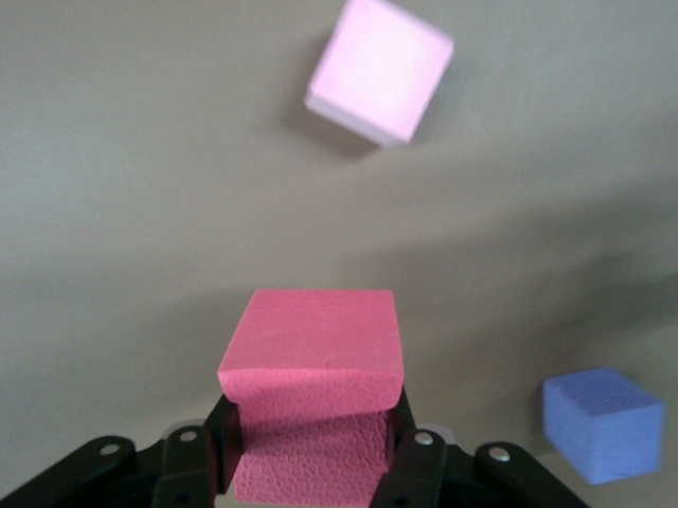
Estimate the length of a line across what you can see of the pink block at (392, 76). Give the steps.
Physical size ≈ 6.3 cm
Edges: (327, 45), (431, 96)
Apparent size = √((431 - 327)² + (96 - 45)²) = 116 px
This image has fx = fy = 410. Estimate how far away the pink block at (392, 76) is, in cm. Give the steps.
Depth = focal length × physical size / apparent size = 410 × 6.3 / 116 = 22.3 cm
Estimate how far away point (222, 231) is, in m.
0.29
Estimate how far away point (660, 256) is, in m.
0.34
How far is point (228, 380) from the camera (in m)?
0.13
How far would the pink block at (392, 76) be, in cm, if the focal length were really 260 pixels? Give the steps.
Depth = focal length × physical size / apparent size = 260 × 6.3 / 116 = 14.1 cm
